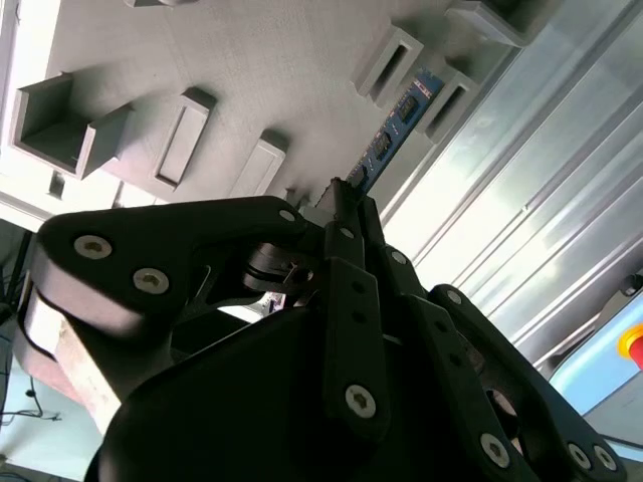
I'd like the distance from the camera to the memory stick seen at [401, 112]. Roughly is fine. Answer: about 149 millimetres
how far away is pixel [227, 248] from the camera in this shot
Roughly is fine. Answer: about 100 millimetres
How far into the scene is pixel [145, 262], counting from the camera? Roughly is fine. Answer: about 78 millimetres
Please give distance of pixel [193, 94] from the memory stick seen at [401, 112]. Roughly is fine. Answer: about 126 millimetres
